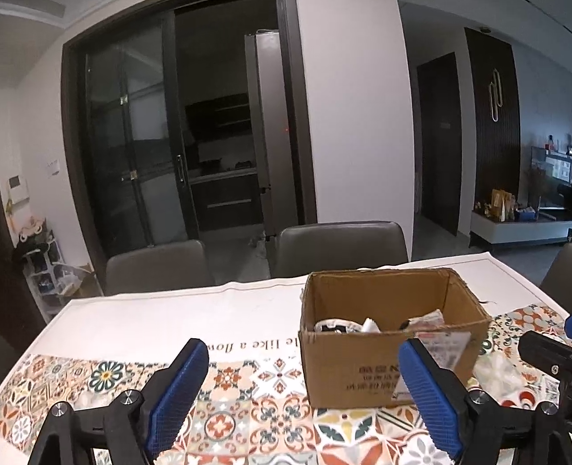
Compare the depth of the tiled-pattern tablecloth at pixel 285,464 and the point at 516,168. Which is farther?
point at 516,168
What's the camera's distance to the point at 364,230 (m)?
0.74
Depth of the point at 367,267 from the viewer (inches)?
28
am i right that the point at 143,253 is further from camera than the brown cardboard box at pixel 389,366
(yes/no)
yes
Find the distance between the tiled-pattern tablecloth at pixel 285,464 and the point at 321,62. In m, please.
1.53
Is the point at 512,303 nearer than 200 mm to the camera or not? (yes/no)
no
